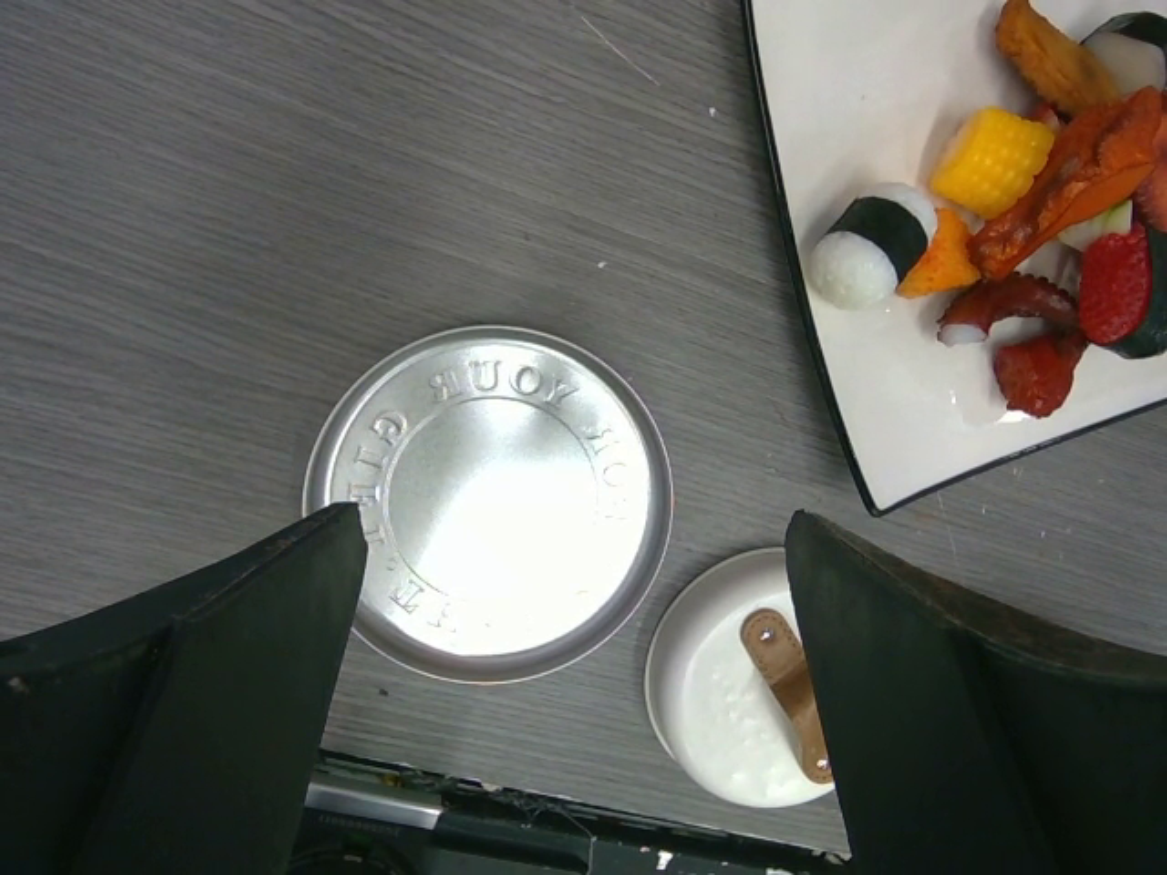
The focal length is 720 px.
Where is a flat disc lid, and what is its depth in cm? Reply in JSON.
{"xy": [489, 502], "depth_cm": 28.0}
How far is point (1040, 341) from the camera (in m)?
0.29
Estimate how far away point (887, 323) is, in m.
0.28
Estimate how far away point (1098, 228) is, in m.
0.27
